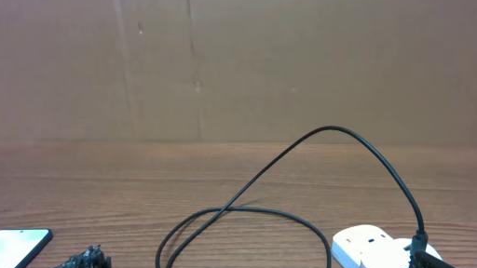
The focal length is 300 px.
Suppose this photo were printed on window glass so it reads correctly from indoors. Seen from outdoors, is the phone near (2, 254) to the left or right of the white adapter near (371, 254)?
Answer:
right
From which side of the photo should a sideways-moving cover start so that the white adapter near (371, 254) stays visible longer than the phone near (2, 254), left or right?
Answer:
left
